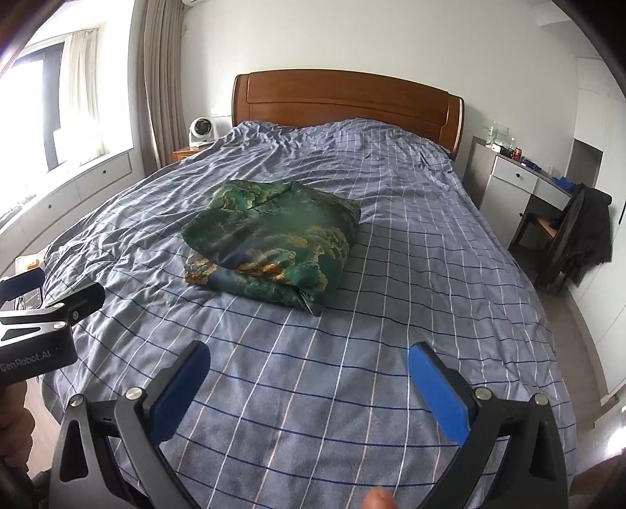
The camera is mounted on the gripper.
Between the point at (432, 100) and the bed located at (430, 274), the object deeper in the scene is the point at (432, 100).
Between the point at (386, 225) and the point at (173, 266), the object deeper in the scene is the point at (386, 225).
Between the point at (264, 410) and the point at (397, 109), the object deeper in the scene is the point at (397, 109).
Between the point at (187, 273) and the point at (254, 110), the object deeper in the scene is the point at (254, 110).
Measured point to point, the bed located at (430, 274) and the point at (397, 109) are 1.56 metres apart.
